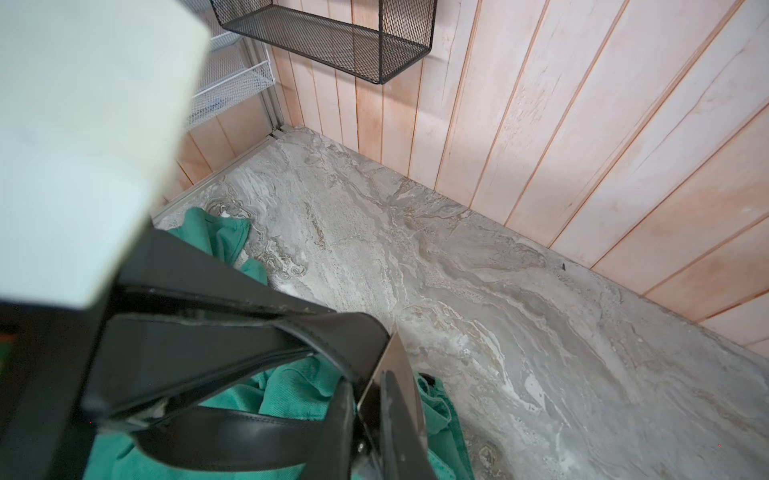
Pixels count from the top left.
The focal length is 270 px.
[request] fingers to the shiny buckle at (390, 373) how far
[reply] 1.2 centimetres
